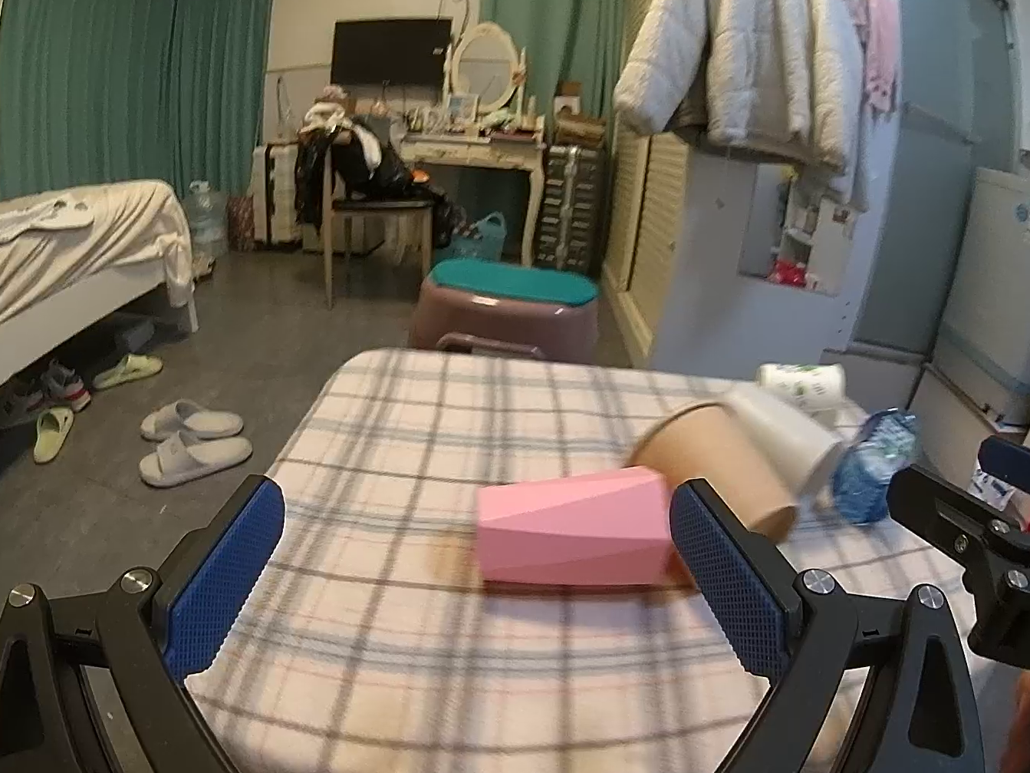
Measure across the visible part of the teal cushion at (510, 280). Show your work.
Real size ≈ 31.1 cm
Edge pixels: (432, 269), (597, 294)
Size in the image = √((597 − 432)² + (294 − 269)²) = 167 px
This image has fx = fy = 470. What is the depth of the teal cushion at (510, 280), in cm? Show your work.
Distance = focal length × real size ÷ size in the image = 470 × 31.1 ÷ 167 = 87.5 cm
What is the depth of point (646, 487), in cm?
22.2
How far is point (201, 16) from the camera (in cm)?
239.6
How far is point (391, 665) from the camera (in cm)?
18.6
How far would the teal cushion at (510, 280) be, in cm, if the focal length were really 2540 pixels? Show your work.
Distance = focal length × real size ÷ size in the image = 2540 × 31.1 ÷ 167 = 473.0 cm
